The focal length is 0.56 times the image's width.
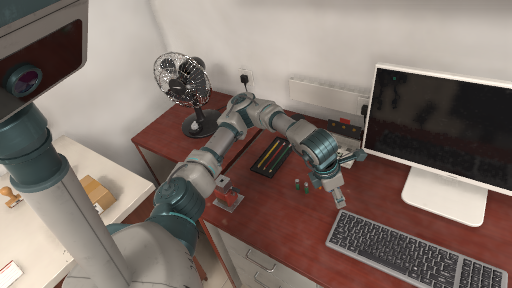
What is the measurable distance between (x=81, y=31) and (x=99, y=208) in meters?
0.863

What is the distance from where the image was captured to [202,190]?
2.449 ft

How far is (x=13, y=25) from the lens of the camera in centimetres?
16.4

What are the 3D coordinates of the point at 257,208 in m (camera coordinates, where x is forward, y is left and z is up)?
(1.028, -0.005, -0.226)

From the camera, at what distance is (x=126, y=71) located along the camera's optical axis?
1.502m

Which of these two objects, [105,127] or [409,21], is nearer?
[409,21]

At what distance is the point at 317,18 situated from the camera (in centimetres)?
104.7

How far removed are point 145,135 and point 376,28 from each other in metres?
1.102

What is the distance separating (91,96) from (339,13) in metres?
1.156

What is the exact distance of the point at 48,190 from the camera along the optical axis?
0.968ft

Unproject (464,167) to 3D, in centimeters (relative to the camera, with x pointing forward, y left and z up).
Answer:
(82.8, -58.9, -6.6)

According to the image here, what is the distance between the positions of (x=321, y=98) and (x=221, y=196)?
58.8cm

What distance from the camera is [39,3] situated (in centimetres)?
16.9

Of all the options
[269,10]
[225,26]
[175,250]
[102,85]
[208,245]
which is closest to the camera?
[175,250]

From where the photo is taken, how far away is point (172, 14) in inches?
57.31

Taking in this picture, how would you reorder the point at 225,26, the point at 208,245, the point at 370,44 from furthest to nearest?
the point at 208,245 > the point at 225,26 > the point at 370,44

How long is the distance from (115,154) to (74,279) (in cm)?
119.4

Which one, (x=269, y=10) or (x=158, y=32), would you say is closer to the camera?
(x=269, y=10)

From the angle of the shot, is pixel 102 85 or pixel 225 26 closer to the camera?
pixel 225 26

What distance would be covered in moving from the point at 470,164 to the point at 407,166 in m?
0.256

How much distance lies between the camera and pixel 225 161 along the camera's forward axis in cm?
122.2

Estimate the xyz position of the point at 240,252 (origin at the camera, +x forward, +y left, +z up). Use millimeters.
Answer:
(1170, 62, -433)

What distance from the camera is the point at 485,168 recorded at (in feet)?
2.613
